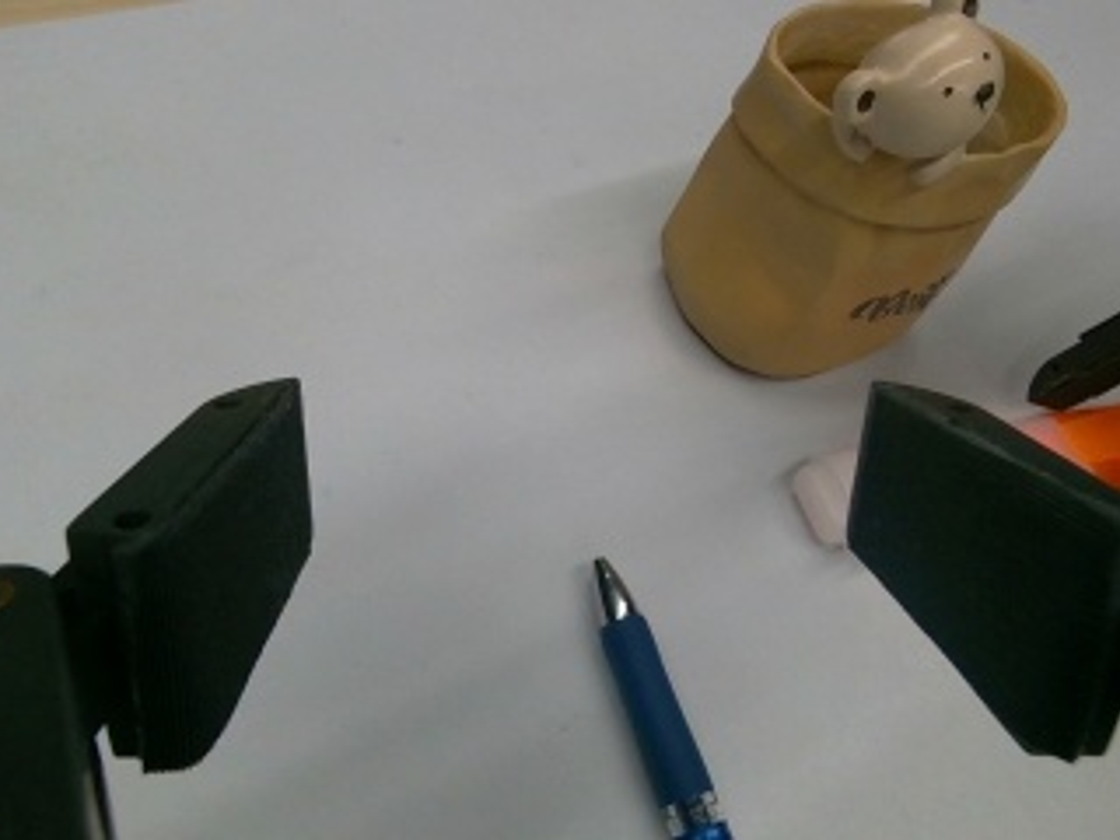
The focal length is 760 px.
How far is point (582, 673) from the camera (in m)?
0.172
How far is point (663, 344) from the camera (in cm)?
23.0
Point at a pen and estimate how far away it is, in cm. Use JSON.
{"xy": [652, 708], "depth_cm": 16.1}
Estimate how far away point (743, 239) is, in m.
0.201
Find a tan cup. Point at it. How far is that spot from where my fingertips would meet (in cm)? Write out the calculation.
Where the fingertips would meet: at (599, 433), depth: about 11.2 cm
Tan cup: at (813, 250), depth: about 18.8 cm
Forward = object depth - fingertip depth = 18.8 - 11.2 = 7.6 cm
Right of the fingertips: about 6.0 cm
Down from the fingertips: about -4.4 cm
Total distance = sqrt(forward^2 + right^2 + down^2) = sqrt(7.6^2 + 6.0^2 + (-4.4)^2) = 10.6 cm
